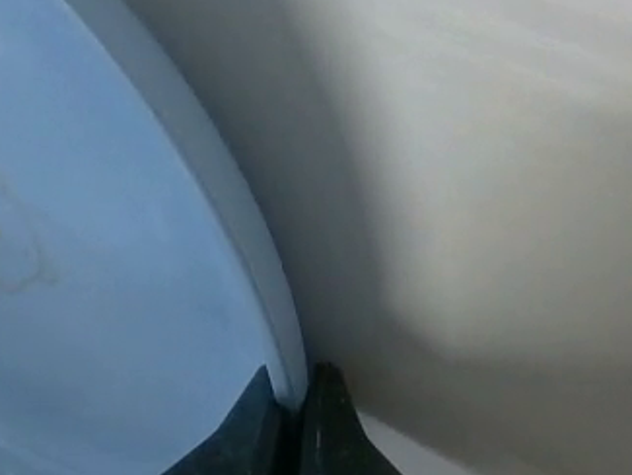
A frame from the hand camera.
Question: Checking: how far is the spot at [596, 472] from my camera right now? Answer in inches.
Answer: 4.4 in

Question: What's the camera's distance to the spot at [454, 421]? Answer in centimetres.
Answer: 12.6 cm

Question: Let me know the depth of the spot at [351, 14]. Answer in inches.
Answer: 4.3 in

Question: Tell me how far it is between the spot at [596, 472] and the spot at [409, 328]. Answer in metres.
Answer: 0.036 m

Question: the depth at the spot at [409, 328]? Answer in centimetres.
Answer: 12.5 cm

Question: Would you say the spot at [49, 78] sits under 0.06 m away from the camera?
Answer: no

